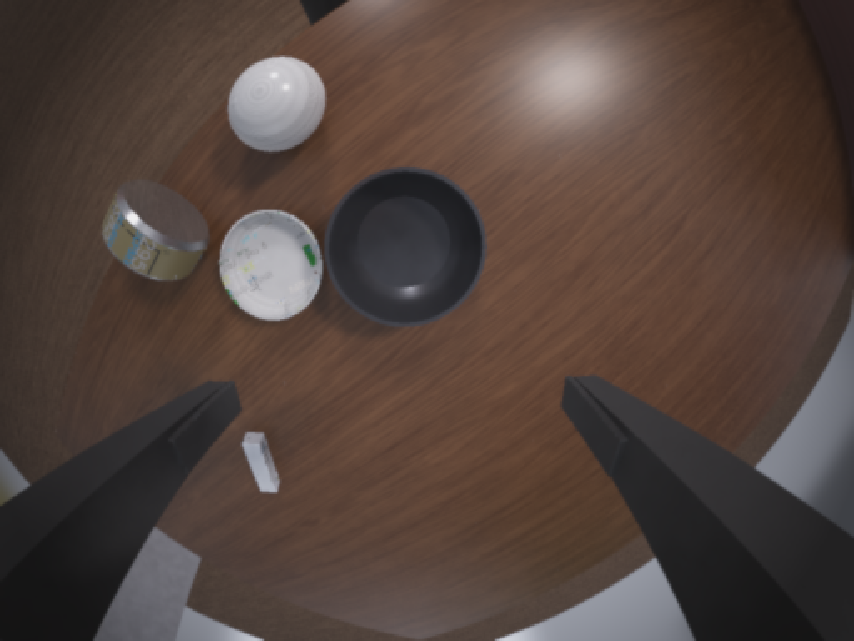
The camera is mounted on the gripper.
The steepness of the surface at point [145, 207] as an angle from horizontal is 90 deg.
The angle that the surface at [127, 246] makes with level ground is 11 deg.
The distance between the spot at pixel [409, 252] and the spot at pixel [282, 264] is 4 inches.
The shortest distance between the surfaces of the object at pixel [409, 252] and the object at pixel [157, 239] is 4 inches.
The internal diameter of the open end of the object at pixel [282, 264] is 3 inches.
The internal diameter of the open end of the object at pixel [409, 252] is 4 inches.
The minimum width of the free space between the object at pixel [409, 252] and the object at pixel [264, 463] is 7 inches.
